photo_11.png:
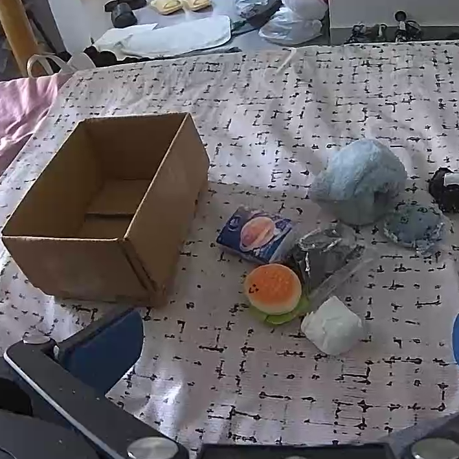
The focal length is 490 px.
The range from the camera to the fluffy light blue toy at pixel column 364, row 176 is four hundred fifty-six millimetres.
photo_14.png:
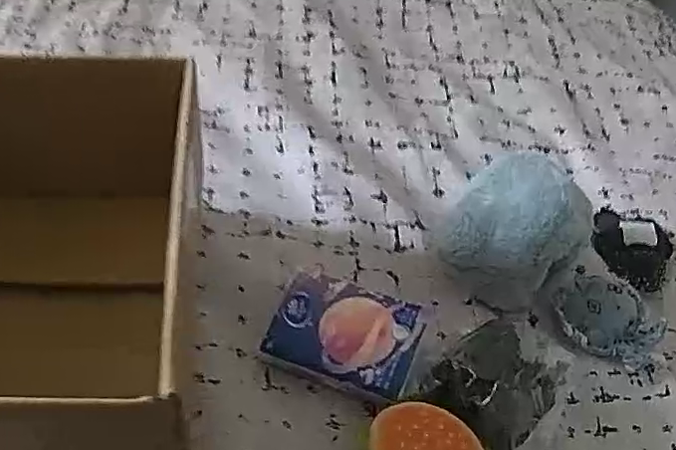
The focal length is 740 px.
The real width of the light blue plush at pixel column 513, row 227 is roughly eighty-five millimetres.
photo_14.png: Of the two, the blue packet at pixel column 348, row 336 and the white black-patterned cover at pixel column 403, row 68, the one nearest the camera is the blue packet.
